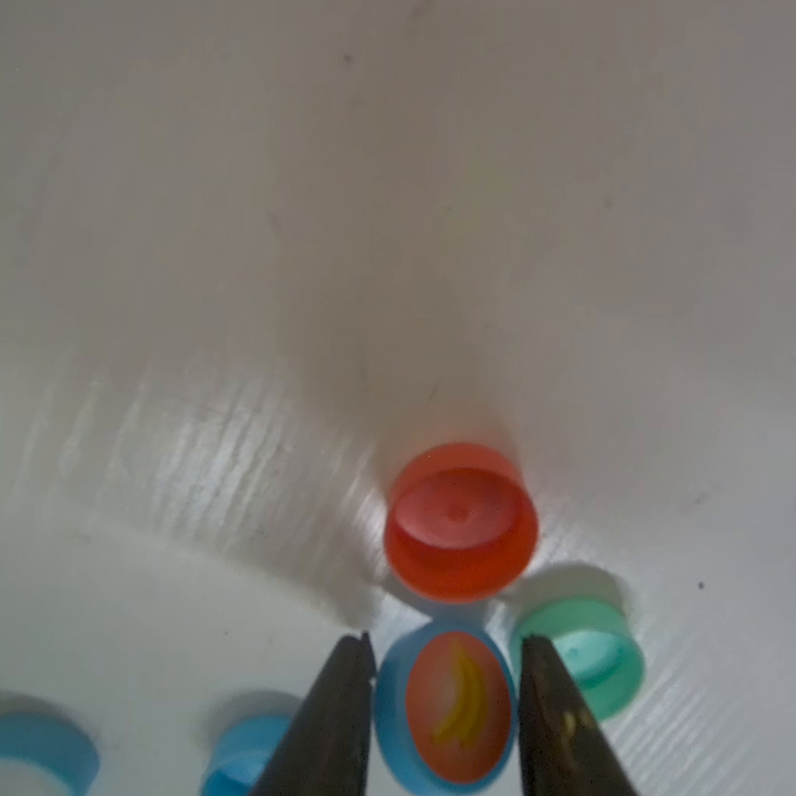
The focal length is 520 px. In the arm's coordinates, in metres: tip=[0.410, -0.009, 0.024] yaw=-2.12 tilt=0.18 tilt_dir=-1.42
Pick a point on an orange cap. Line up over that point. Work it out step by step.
Orange cap: at (460, 513)
Going straight down, the gripper lands at: (445, 660)
Gap right in the image ≈ 0.004 m
Gap up in the image ≈ 0.026 m
Image right, in the arm's axes = (cos(yaw), sin(yaw)) = (cos(-2.12), sin(-2.12)) = (-0.522, -0.853)
Image up, in the arm's axes = (-sin(yaw), cos(yaw)) = (0.853, -0.522)
Move = gap right · image right + gap up · image up = 0.004 · (-0.522, -0.853) + 0.026 · (0.853, -0.522) = (0.020, -0.017) m
Goal = tip + move = (0.410, -0.009) + (0.020, -0.017) = (0.430, -0.026) m
Length of the move = √(0.020² + (-0.017)²) = 0.026 m
Lined up to begin with (within 0.02 m)? 0.026 ≥ 0.02, so no
